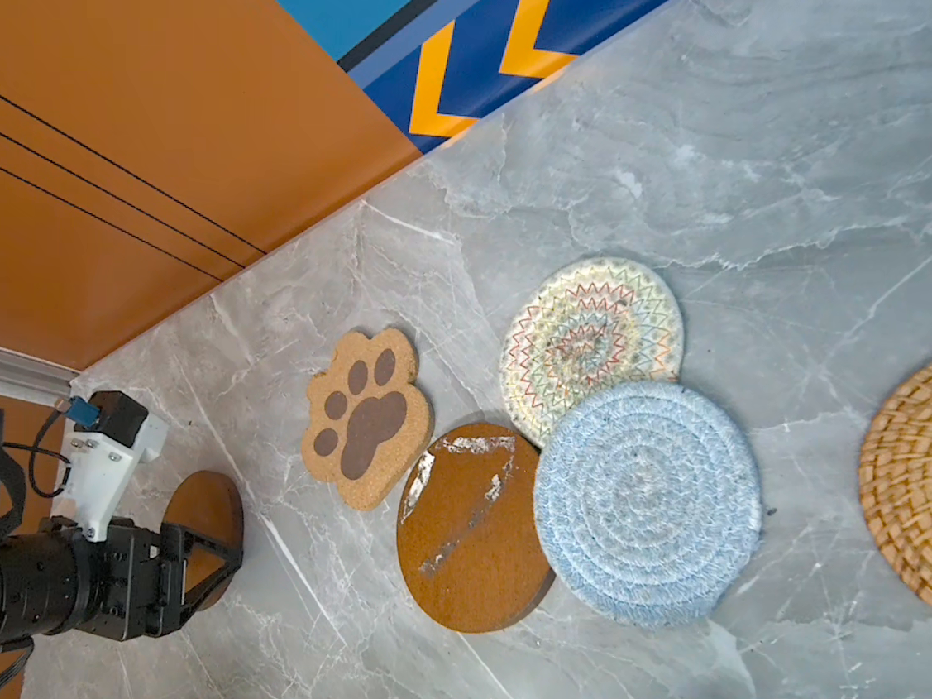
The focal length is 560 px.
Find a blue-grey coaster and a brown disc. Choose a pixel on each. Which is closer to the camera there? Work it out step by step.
Blue-grey coaster: at (646, 491), depth ≈ 26.6 cm
Brown disc: at (475, 567), depth ≈ 30.9 cm
Depths: 26.6 < 30.9
Answer: blue-grey coaster
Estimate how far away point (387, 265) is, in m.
0.423
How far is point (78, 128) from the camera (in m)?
0.419
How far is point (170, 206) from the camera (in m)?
0.495
